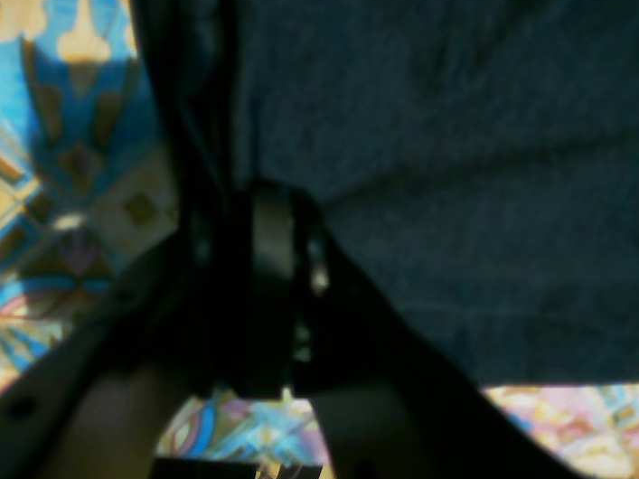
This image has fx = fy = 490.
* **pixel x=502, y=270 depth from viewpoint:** 14.2 centimeters
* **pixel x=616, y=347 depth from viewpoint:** 15.8 centimeters
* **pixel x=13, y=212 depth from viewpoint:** 12.2 centimeters
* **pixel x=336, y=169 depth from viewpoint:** 12.2 centimeters
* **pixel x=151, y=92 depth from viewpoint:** 11.6 centimeters
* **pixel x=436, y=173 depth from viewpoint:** 12.8 centimeters
